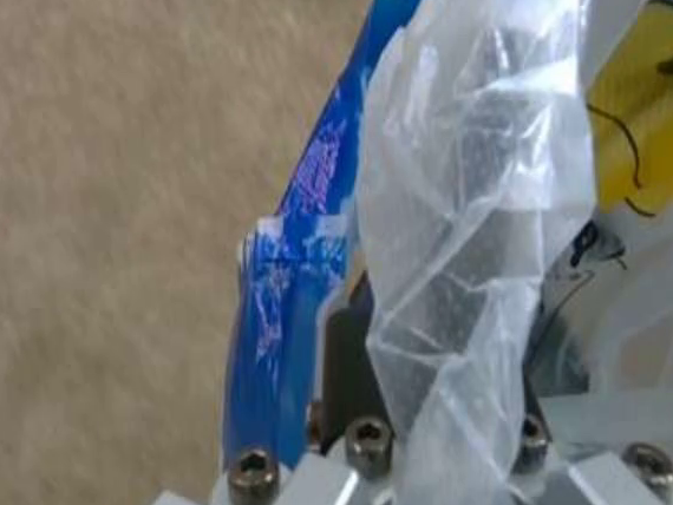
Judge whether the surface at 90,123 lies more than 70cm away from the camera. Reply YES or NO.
NO
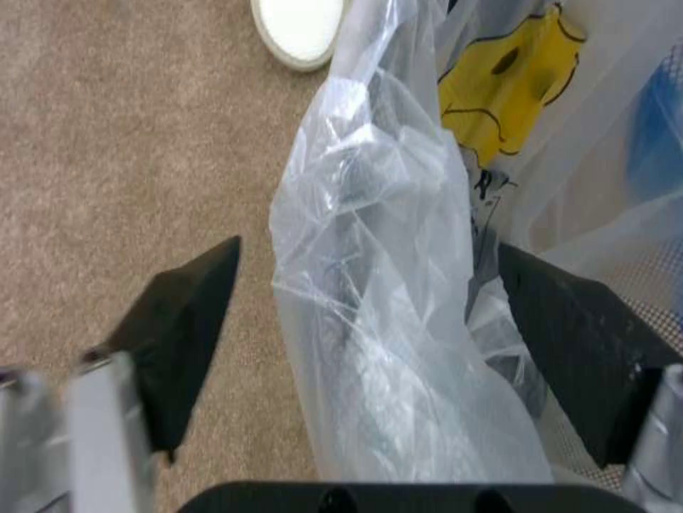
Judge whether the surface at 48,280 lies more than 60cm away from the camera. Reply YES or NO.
NO
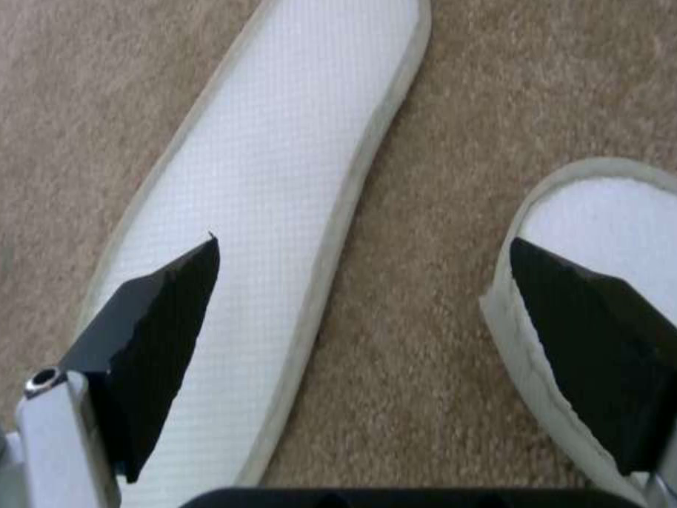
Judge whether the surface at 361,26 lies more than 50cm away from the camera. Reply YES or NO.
NO
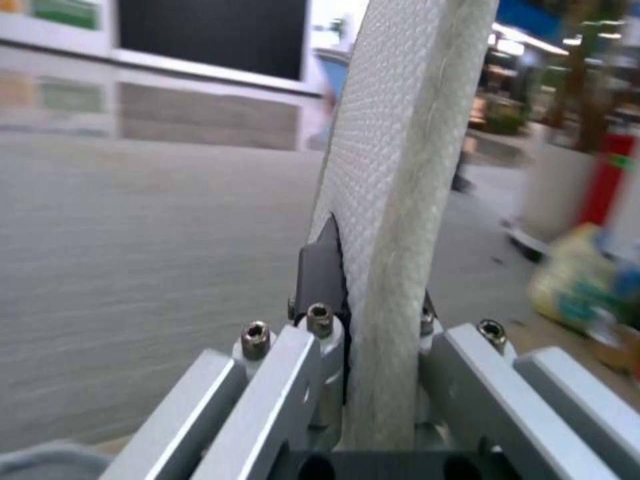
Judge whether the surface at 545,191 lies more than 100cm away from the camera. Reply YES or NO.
YES
